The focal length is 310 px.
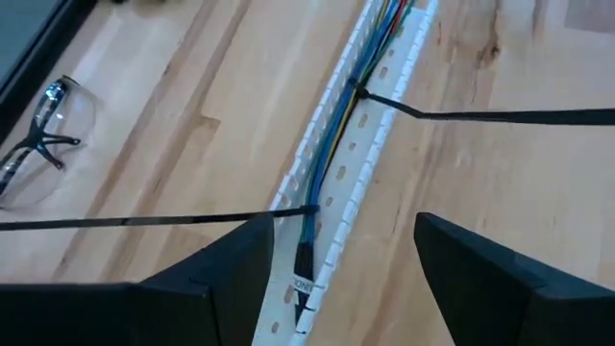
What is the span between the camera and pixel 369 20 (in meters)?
0.274

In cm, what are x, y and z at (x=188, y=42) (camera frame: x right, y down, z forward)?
(-13.3, -14.6, 34.0)

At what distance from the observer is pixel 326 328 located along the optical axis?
228mm

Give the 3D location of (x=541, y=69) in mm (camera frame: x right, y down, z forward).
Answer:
(197, -90, 261)

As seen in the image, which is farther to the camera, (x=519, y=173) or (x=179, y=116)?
(x=179, y=116)

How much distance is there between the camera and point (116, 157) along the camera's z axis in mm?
308

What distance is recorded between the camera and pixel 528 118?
250mm

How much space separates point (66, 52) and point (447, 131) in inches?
17.06

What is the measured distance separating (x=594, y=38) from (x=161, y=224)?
40.7 cm

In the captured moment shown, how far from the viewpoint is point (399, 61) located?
0.284 m

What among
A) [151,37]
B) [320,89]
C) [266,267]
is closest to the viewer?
[266,267]

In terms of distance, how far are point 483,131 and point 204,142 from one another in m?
0.248

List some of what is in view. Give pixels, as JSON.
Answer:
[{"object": "white perforated cable channel", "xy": [370, 144]}]

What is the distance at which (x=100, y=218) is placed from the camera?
29.0 cm

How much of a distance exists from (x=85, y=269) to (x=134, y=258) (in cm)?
4.9

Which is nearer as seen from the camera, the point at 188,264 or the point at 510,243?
the point at 188,264

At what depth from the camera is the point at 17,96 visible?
352 mm

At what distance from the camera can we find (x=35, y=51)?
35.5cm
